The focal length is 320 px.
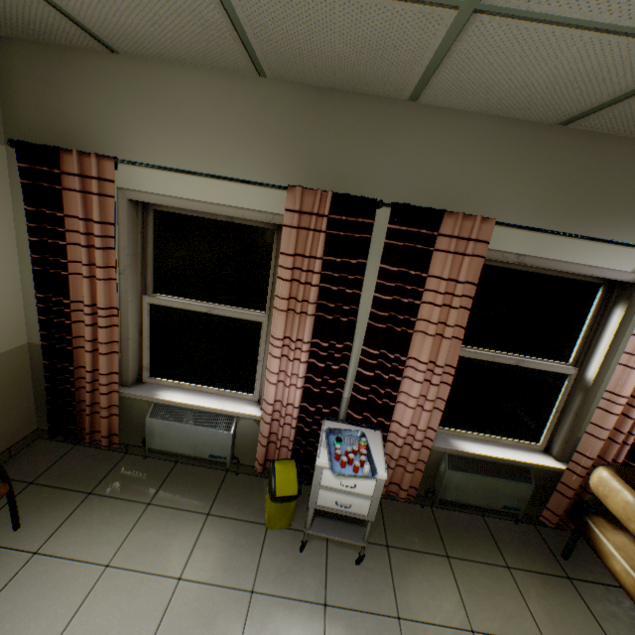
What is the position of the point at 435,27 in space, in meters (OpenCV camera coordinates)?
(0.50, -1.23, 1.34)

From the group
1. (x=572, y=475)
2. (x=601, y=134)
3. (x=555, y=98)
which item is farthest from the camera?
(x=572, y=475)

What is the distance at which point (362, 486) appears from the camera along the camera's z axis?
7.27 feet

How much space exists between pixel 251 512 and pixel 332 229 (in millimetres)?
2432

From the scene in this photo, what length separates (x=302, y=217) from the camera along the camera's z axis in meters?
2.29

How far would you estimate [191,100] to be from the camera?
2229 mm

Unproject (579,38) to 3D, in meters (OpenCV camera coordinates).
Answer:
(1.04, -1.11, 1.26)

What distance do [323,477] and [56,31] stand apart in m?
3.34

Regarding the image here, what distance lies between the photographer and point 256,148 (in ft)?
7.51

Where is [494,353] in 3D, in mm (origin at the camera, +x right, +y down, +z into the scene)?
(1545, 316, 2770)

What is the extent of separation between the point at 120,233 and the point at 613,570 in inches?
173

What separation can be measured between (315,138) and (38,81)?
2.00 metres

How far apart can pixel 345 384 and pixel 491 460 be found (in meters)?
1.52

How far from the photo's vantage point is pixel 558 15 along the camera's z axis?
1.17m

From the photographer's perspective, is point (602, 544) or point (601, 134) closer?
point (601, 134)

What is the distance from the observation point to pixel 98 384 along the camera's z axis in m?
2.78

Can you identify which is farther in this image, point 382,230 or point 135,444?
point 135,444

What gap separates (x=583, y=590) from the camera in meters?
2.52

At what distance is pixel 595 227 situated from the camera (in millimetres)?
2307

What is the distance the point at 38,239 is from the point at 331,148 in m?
2.30

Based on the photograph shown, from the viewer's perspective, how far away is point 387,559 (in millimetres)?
2510

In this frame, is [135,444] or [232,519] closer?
[232,519]

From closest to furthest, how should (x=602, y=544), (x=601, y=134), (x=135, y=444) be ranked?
(x=601, y=134)
(x=602, y=544)
(x=135, y=444)
